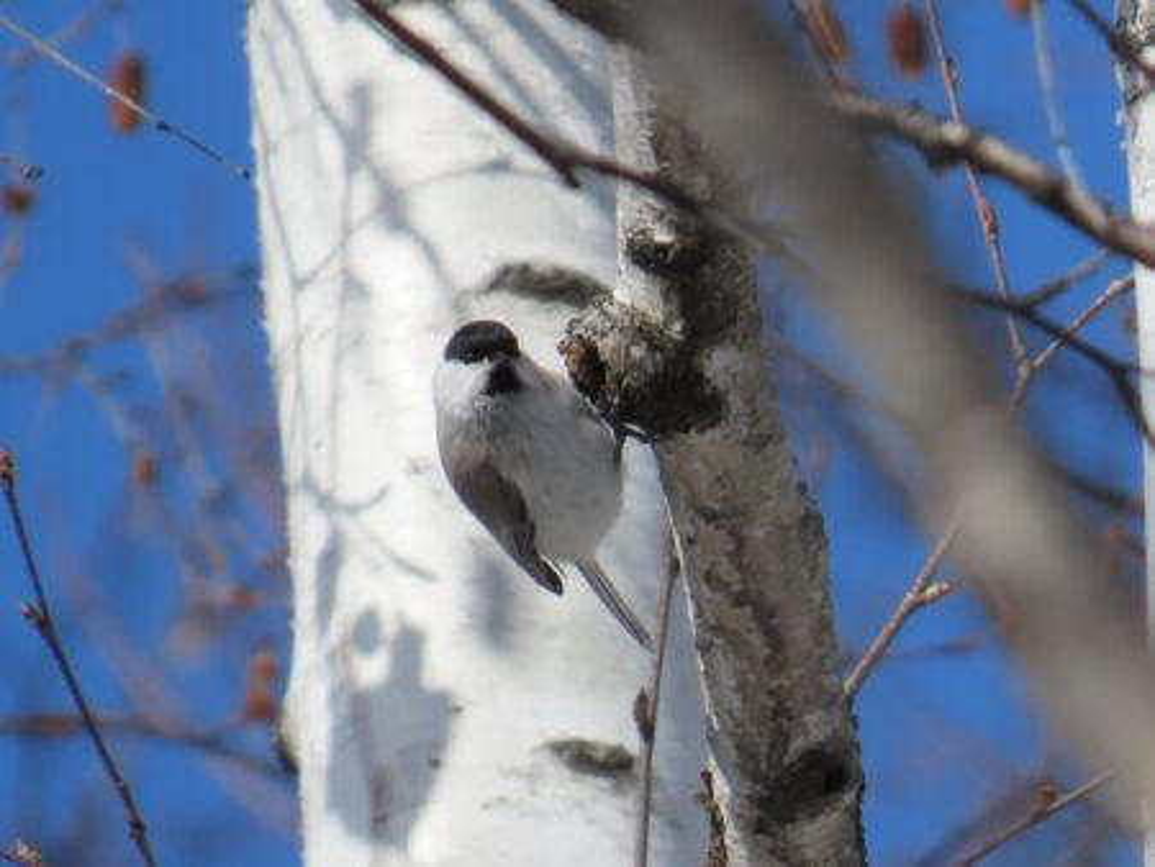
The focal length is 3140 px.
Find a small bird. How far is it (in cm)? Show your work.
Pixel: (530, 460)
Edge pixels: (458, 329), (645, 647)
Apparent size = sqrt((645 - 458)^2 + (647 - 329)^2) = 369 px
Actual size: about 10.3 cm
Distance = focal length * actual size / apparent size = 3140 * 10.3 / 369 = 87.6 cm
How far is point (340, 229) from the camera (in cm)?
79.9
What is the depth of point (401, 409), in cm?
76.8
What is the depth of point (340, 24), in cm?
83.5
